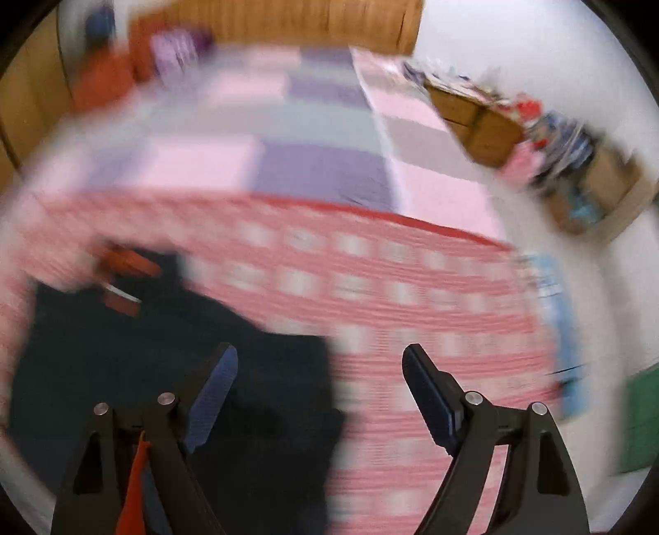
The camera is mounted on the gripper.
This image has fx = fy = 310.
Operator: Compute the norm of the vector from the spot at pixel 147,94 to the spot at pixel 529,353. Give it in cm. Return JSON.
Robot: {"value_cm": 142.2}
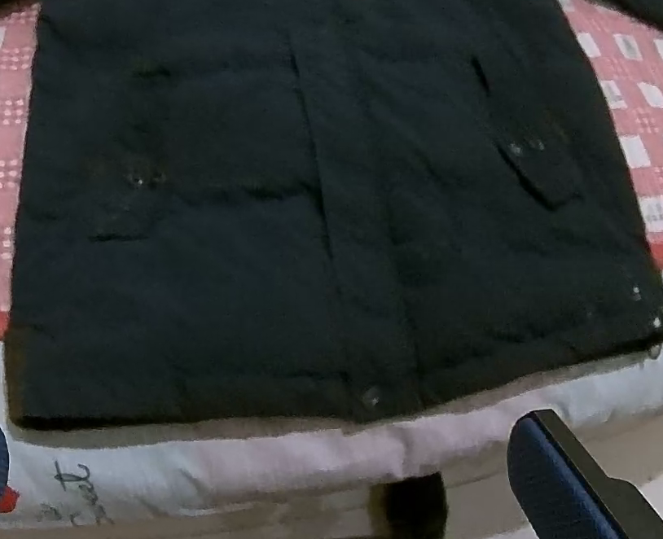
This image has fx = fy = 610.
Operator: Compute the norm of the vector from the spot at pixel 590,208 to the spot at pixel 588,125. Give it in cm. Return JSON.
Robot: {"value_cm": 9.6}
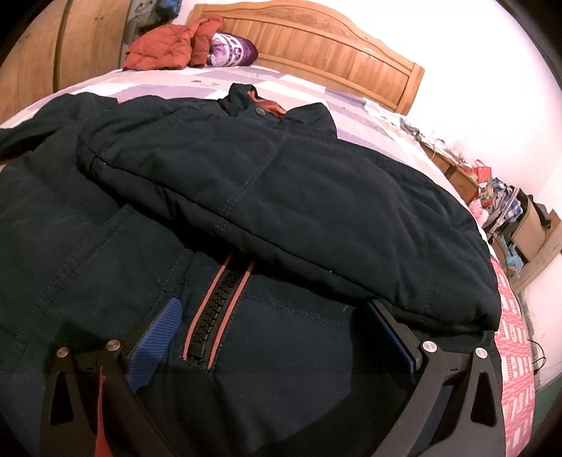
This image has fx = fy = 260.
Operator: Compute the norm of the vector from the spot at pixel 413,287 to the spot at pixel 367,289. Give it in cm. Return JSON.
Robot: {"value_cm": 2.6}
